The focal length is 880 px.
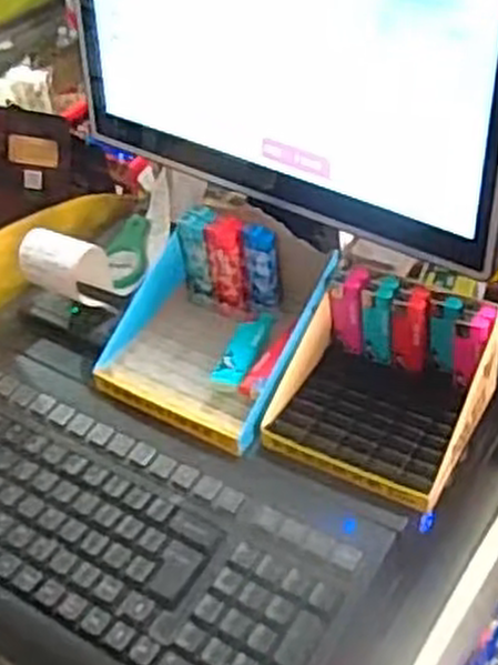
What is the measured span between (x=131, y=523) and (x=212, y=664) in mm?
112

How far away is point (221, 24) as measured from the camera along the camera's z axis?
629 millimetres

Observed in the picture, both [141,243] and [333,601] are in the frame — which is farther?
[141,243]

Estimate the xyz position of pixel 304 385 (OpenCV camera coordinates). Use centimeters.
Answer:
(4.2, 3.8, 64.7)

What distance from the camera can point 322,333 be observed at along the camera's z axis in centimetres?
64.5

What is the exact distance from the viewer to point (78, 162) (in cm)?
85.6

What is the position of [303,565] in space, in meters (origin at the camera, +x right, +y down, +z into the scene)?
(0.035, 0.141, 0.552)

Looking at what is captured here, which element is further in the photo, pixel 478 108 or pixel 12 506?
pixel 12 506

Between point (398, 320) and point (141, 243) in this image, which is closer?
point (398, 320)

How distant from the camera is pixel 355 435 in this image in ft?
1.99

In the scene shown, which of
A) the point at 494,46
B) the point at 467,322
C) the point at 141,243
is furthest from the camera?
the point at 141,243

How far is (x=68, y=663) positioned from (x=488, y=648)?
1.273 ft

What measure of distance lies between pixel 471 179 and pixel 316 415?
0.651ft

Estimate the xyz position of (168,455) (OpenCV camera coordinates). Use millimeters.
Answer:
(-54, 83, 625)

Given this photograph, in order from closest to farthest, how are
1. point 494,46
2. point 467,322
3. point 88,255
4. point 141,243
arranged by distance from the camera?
point 494,46
point 467,322
point 88,255
point 141,243

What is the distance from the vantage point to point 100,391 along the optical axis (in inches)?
26.47

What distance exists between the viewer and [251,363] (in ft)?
2.13

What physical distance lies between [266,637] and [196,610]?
4.9cm

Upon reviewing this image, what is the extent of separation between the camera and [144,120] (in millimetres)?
732

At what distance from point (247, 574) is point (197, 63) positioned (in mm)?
373

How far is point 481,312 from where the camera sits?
1.903 feet

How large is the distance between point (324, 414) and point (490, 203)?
18.8cm

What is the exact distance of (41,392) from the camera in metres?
0.68
